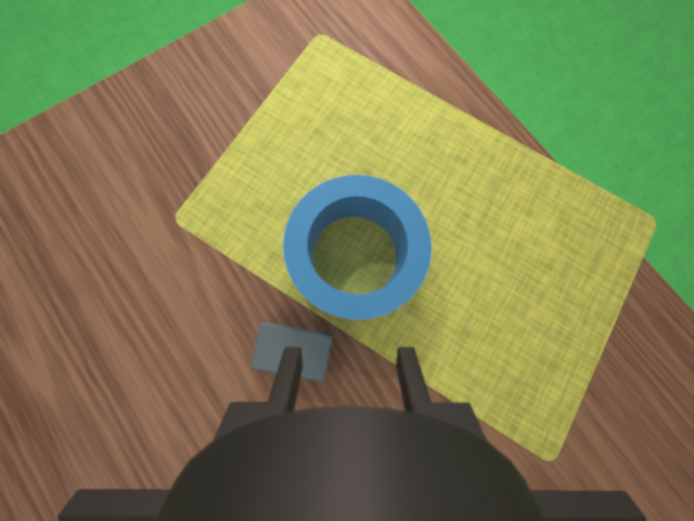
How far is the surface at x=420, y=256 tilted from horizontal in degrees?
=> 0
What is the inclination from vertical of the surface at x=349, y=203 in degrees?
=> 0
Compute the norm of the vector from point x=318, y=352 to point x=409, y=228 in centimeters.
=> 11.9
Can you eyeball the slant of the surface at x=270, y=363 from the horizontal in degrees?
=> 0
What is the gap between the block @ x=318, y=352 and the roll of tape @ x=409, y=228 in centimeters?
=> 1.6
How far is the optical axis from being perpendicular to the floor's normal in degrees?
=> 79
